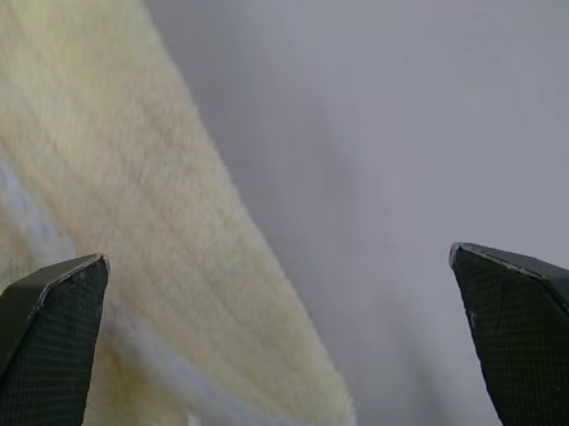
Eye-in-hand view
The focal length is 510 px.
Depth-wise, point (362,212) exceeds point (537,273) by 0.10 m.
In camera coordinates, point (34,123) has a depth of 0.12 m.
The segment joining point (362,212) and point (34,123) has a length of 0.11 m.
For point (215,146) versus point (21,118), the deeper object is point (215,146).
Between point (121,420) and point (215,146), the distance is 0.08 m.
The depth of point (125,336) is 0.12 m.
In this image, the depth of point (121,420) is roughly 0.11 m.
